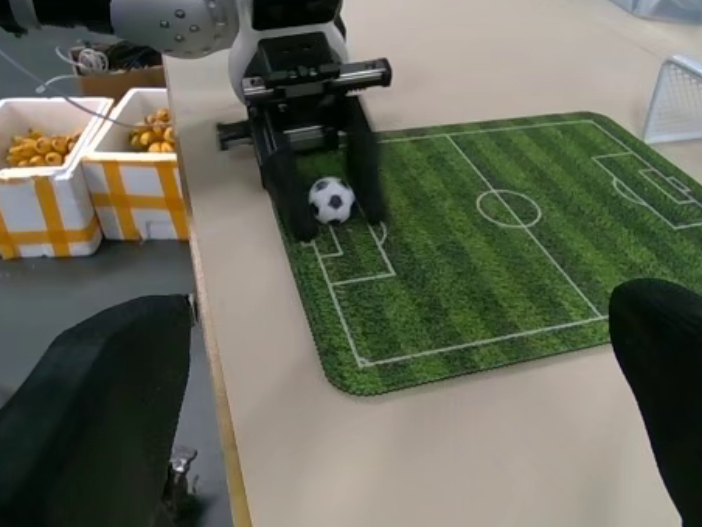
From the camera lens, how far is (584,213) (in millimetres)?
313

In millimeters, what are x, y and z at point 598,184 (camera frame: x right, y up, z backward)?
(139, 45, -337)

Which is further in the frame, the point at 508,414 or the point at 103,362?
the point at 508,414

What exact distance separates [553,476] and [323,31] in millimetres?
242

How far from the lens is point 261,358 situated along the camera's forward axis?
0.769 ft

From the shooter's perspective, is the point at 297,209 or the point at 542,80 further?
the point at 542,80

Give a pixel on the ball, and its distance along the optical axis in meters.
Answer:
(331, 201), 0.299 meters

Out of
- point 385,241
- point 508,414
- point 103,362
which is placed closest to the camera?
point 103,362

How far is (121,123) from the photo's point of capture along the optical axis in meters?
1.57

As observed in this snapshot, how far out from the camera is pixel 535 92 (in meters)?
0.44

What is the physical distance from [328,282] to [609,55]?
15.21 inches

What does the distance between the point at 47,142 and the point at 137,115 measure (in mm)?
232

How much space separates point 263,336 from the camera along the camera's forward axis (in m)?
0.24

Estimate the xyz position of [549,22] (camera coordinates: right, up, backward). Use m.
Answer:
(0.192, 0.233, -0.586)

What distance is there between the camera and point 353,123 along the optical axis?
333mm

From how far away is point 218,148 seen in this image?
36.7 cm

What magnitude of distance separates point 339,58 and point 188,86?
0.16 m

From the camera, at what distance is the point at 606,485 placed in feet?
0.61
